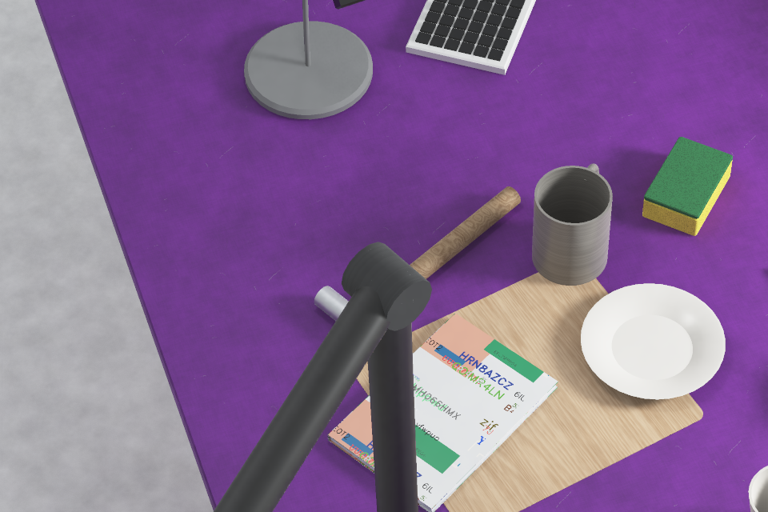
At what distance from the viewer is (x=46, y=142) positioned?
399.1 cm

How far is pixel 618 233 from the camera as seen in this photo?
2758 millimetres

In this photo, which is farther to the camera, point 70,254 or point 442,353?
point 70,254

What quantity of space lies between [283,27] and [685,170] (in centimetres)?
55.2

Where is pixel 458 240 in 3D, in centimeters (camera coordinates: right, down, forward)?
(8.7, -1.8, 272.6)

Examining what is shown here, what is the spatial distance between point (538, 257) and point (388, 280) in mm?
756

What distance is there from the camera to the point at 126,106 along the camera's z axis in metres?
2.90

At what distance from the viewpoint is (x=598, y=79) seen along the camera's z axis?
9.555 ft

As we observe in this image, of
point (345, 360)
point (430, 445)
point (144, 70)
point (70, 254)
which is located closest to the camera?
point (345, 360)

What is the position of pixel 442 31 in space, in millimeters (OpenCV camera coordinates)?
(74, -282, 2947)

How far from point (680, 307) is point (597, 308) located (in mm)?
95

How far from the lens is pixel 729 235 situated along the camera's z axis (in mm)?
2752

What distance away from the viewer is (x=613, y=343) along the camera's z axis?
8.700 ft

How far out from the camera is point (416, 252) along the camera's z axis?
2747 mm

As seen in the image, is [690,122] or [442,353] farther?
[690,122]

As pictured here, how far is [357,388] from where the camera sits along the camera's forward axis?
262.7cm

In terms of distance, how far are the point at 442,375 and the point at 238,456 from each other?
24.7 centimetres
